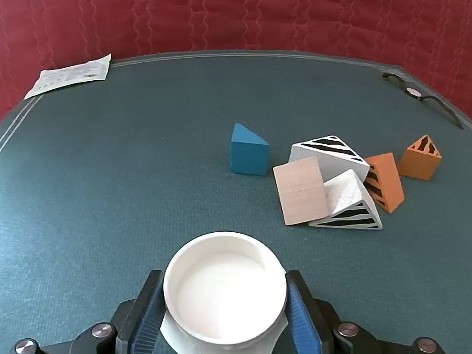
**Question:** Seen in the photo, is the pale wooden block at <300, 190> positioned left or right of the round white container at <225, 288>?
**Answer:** Right.

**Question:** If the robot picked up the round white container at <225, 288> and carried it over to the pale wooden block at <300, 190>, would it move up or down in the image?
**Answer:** Up.

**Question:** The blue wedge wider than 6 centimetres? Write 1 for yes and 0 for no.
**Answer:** 0

